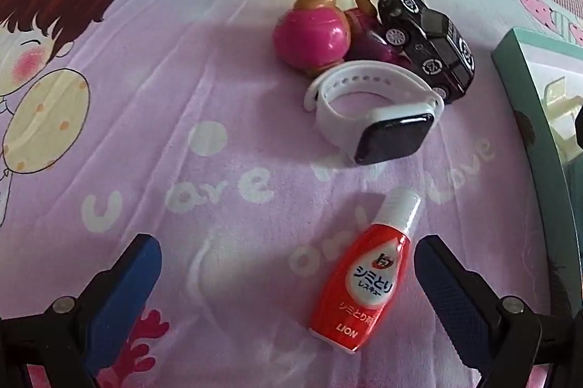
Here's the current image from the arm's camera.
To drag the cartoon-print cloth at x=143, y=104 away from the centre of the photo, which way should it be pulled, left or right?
left
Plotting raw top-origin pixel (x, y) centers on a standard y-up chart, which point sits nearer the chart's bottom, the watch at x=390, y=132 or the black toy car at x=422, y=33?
the black toy car
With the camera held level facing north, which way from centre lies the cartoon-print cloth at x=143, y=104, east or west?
west
